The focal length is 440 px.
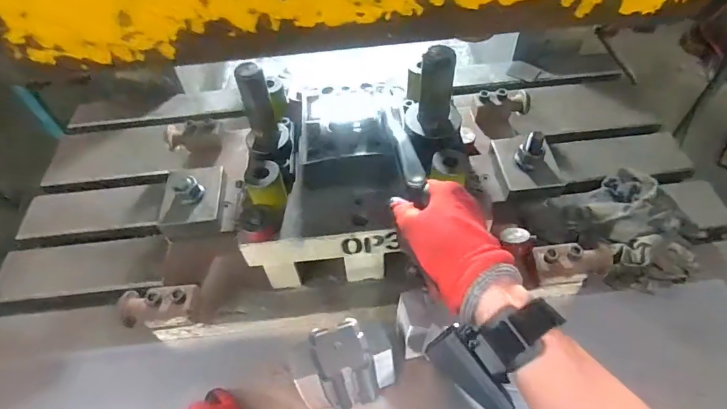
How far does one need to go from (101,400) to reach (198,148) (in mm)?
385

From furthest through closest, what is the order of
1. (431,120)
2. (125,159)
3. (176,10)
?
1. (125,159)
2. (431,120)
3. (176,10)

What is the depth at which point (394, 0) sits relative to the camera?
16.4cm

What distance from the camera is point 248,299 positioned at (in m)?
0.56

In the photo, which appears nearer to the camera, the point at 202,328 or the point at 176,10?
the point at 176,10

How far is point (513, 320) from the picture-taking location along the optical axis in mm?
290

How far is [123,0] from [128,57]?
22 mm

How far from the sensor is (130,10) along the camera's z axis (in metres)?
0.16

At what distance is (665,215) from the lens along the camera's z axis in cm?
57.2

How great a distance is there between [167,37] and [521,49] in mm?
861

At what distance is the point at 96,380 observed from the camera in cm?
57.0

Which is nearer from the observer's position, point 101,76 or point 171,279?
point 171,279

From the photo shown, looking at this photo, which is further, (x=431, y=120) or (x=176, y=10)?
(x=431, y=120)

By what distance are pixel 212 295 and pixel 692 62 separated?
2578 millimetres

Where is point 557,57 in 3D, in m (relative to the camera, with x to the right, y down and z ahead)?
(0.403, -0.307, 0.910)

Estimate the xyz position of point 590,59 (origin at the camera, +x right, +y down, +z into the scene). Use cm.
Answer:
(48.1, -30.7, 92.7)

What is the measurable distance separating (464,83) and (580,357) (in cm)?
71.4

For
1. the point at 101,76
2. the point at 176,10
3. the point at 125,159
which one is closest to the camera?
the point at 176,10

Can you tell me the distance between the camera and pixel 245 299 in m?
0.56

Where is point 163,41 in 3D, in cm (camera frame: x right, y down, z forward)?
(-7.6, -6.2, 16.7)

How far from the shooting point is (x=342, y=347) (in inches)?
18.01

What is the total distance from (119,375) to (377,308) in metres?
0.36

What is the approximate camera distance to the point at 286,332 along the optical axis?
550 millimetres
